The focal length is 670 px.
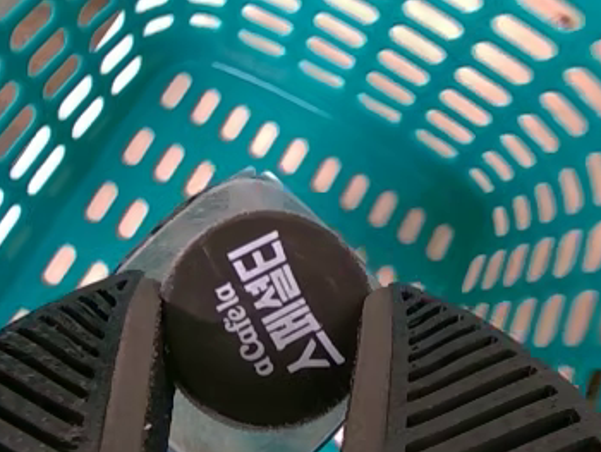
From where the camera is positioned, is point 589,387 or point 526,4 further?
point 526,4

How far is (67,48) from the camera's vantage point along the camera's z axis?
0.910ft

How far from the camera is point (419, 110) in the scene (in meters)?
0.33

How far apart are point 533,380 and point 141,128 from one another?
0.29 meters

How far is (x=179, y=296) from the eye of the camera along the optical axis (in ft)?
0.39

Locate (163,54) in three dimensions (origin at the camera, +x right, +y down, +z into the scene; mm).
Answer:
(-71, -89, 351)

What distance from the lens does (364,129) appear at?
14.31 inches

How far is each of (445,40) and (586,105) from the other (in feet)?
0.21

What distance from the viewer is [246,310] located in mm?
119

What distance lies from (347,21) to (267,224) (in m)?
0.21

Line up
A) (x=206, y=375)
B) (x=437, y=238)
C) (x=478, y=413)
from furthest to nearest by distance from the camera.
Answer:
(x=437, y=238) → (x=206, y=375) → (x=478, y=413)

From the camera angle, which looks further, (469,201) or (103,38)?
(469,201)

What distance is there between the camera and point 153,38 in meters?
0.34

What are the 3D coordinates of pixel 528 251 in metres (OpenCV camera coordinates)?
(0.102, 0.011, 0.297)

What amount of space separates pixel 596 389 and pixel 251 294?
0.14 metres

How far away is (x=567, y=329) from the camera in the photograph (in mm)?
239

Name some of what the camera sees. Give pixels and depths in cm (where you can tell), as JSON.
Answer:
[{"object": "cap", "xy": [267, 322], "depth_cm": 11.9}, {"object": "black-capped bottle", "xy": [256, 449]}]

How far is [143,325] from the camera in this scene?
10.8 cm
